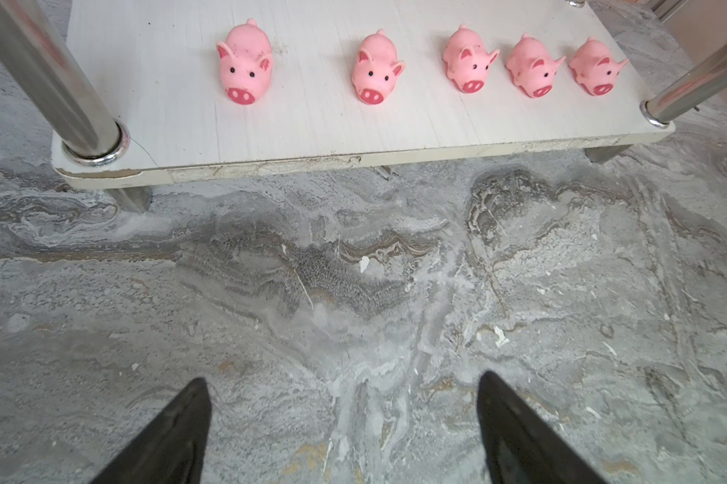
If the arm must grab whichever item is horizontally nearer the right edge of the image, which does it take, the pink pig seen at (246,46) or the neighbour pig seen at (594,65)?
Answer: the neighbour pig
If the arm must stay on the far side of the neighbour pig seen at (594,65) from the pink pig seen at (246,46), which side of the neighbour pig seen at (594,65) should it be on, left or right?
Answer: right
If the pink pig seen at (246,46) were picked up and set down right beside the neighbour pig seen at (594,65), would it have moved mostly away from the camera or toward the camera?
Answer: away from the camera
